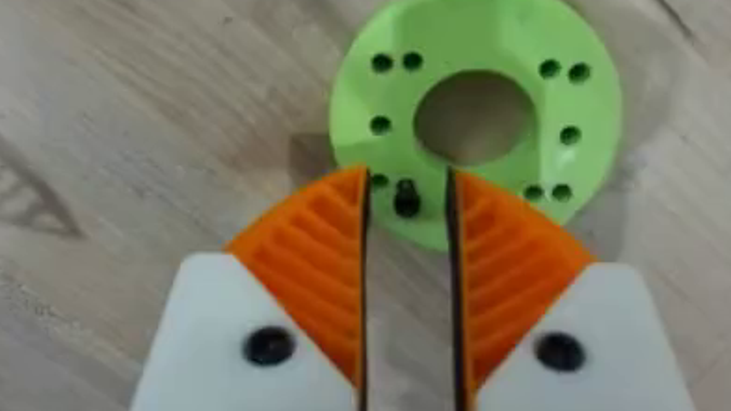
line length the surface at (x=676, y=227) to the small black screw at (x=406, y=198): 99 millimeters
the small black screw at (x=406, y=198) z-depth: 211 millimeters
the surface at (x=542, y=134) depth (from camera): 201 millimeters
